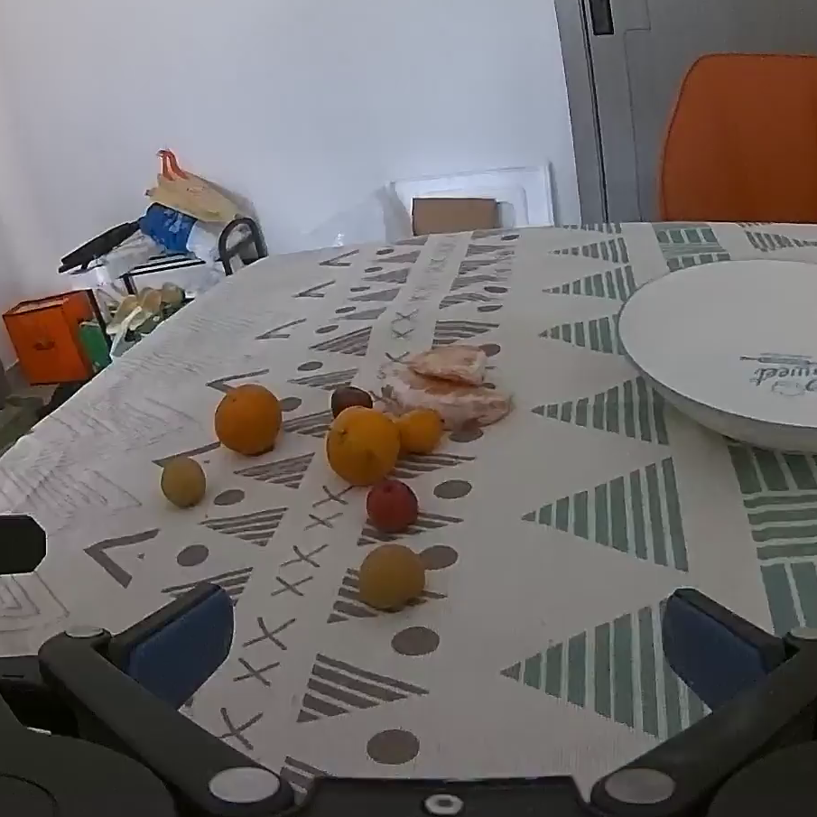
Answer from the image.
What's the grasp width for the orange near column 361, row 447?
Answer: 3.6 cm
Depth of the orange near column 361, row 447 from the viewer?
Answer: 33.1 cm
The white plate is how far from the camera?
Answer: 36.5 cm
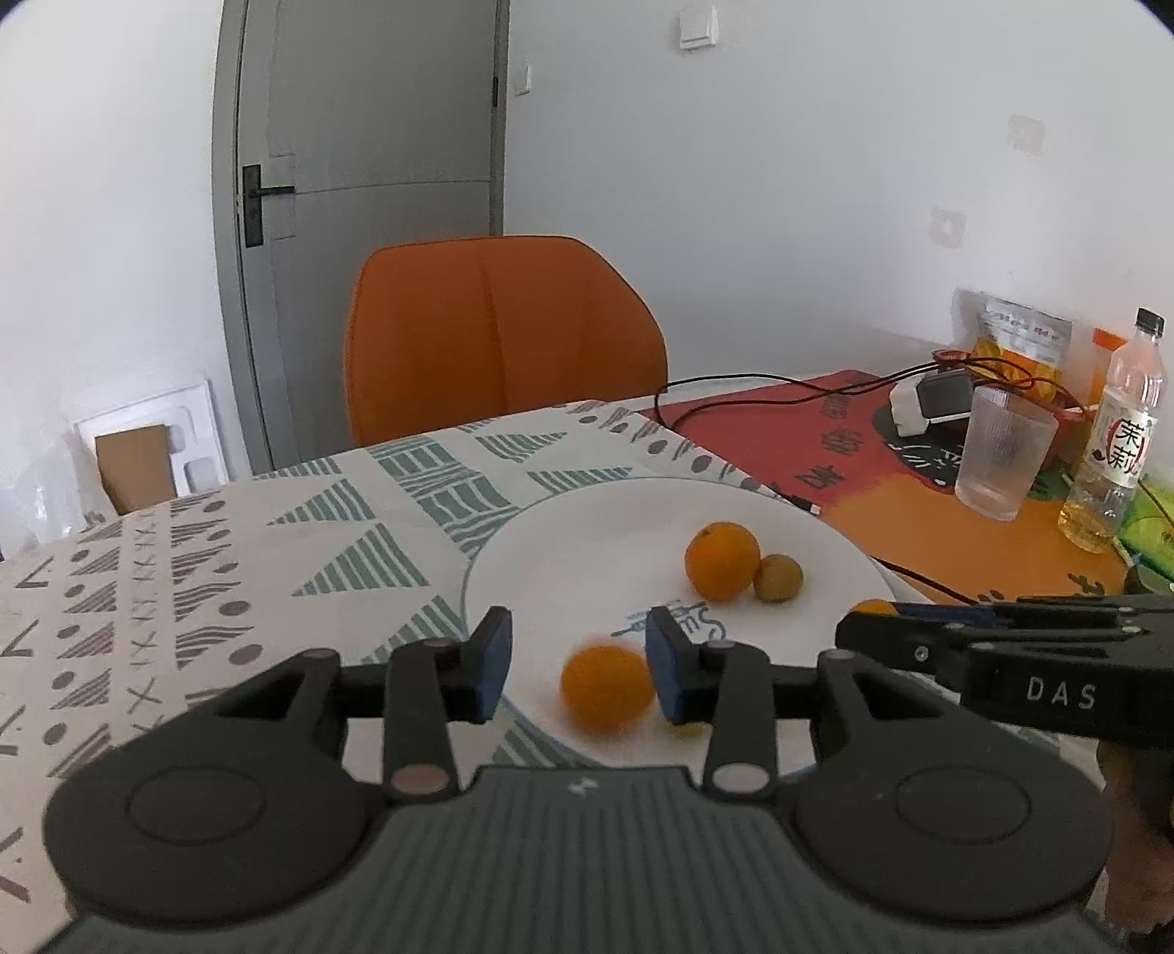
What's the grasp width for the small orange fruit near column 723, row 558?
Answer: 4.0 cm
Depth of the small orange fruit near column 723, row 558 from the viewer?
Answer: 26.7 cm
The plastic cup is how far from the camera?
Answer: 35.3 cm
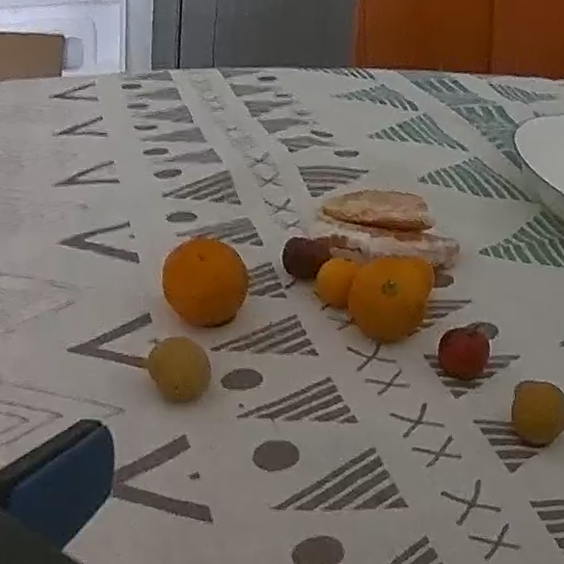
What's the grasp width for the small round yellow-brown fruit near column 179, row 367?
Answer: 2.5 cm
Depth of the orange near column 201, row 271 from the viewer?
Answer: 32.7 cm
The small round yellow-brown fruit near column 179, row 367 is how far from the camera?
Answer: 29.0 cm
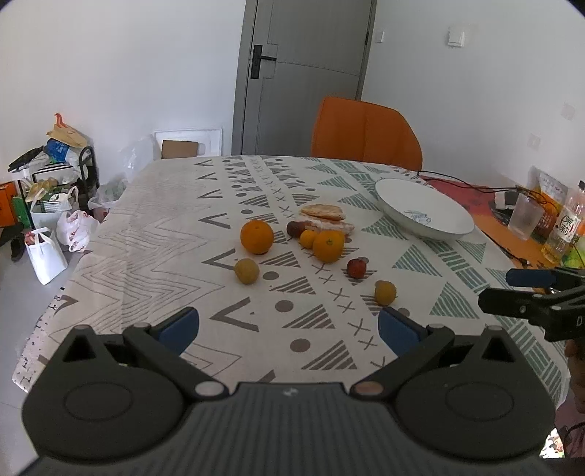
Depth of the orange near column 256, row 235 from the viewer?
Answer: 32.0 cm
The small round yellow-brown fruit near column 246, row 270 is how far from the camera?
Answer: 28.5 cm
